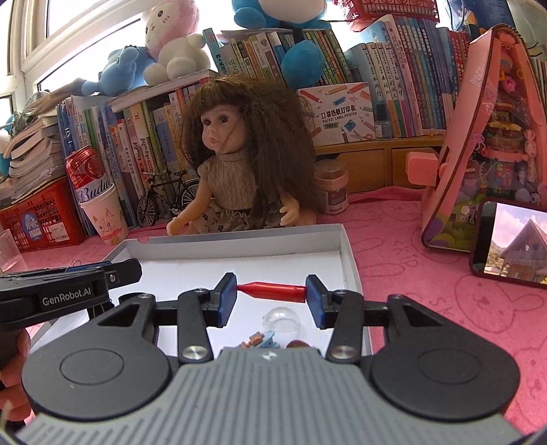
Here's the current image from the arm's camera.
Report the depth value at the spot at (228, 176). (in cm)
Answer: 34 cm.
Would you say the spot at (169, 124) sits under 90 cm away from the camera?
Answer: Yes.
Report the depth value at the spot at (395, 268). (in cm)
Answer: 24 cm.
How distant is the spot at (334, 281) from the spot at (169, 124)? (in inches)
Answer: 15 in.
